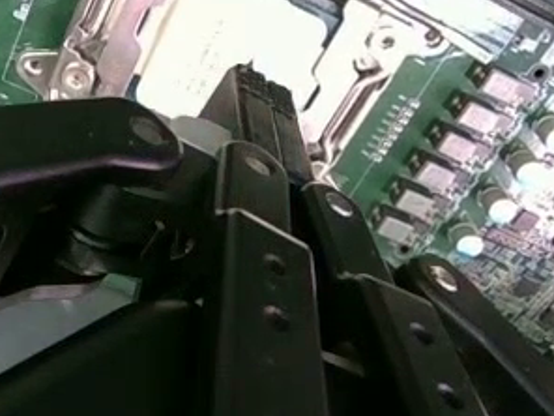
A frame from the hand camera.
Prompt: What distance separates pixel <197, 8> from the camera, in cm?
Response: 18.5 cm

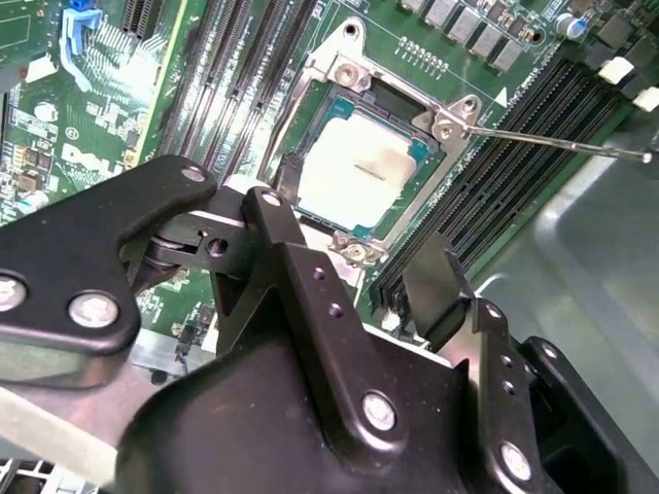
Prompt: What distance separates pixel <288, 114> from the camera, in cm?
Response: 16.3 cm

